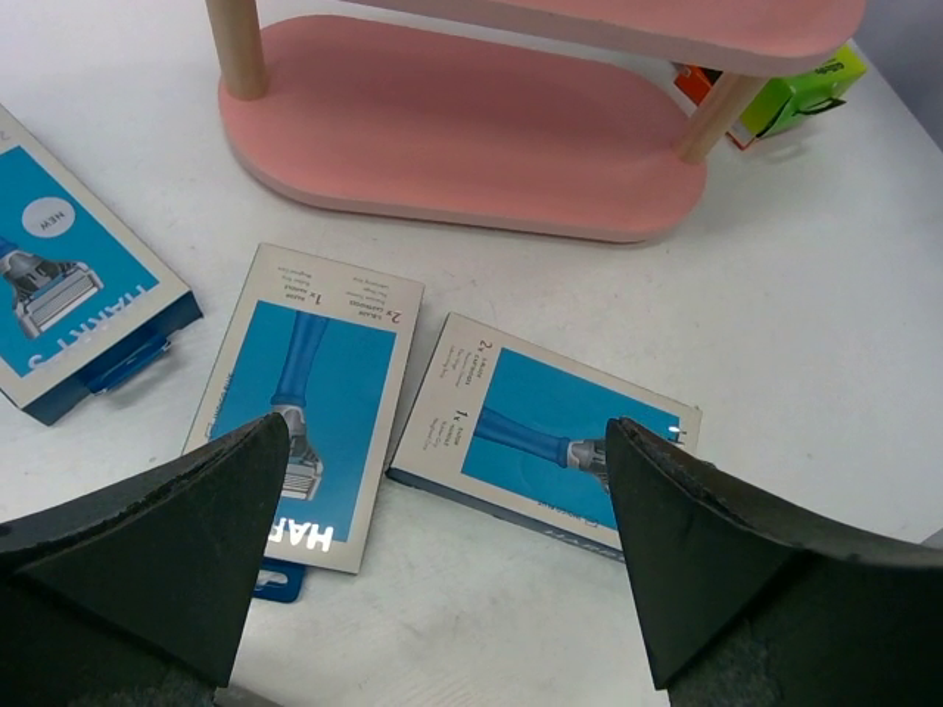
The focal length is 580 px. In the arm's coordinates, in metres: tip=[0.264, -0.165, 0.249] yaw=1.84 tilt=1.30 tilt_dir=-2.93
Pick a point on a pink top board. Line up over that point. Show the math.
Pink top board: pixel (755, 37)
Going straight down, the gripper lands at: (382, 534)
Offset right in the image ~ 0.165 m
Offset up in the image ~ 0.240 m
Image right, in the arm's axes = (cos(yaw), sin(yaw)) = (cos(1.84), sin(1.84)) = (-0.266, 0.964)
Image up, in the arm's axes = (-sin(yaw), cos(yaw)) = (-0.964, -0.266)
Move = offset right * image right + offset up * image up = 0.165 * (-0.266, 0.964) + 0.240 * (-0.964, -0.266) = (-0.275, 0.095) m
Target = tip + move = (0.264, -0.165) + (-0.275, 0.095) = (-0.011, -0.070) m
Length of the move = sqrt((-0.275)**2 + 0.095**2) = 0.291 m
Lined up before the move (within 0.02 m)? 0.291 >= 0.02, so no
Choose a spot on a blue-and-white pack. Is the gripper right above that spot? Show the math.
Blue-and-white pack: pixel (506, 427)
Going straight down, the gripper lands at: (382, 534)
Offset right in the image ~ 0.069 m
Offset up in the image ~ 0.064 m
Image right, in the arm's axes = (cos(yaw), sin(yaw)) = (cos(1.84), sin(1.84)) = (-0.266, 0.964)
Image up, in the arm's axes = (-sin(yaw), cos(yaw)) = (-0.964, -0.266)
Move = offset right * image right + offset up * image up = 0.069 * (-0.266, 0.964) + 0.064 * (-0.964, -0.266) = (-0.080, 0.049) m
Target = tip + move = (0.264, -0.165) + (-0.080, 0.049) = (0.184, -0.116) m
Length of the move = sqrt((-0.080)**2 + 0.049**2) = 0.094 m
Lined up (within 0.02 m)? 0.094 >= 0.02, so no
